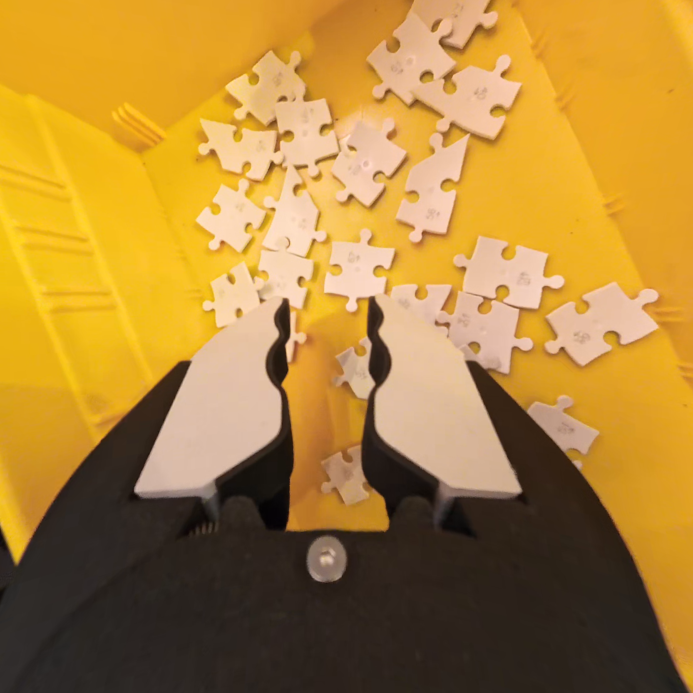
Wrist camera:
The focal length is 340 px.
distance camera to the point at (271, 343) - 9.8 cm
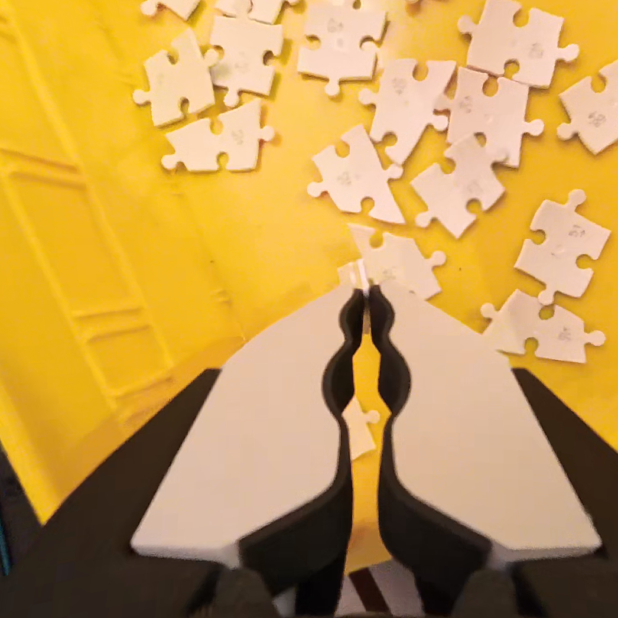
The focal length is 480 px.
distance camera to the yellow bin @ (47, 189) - 14.4 cm
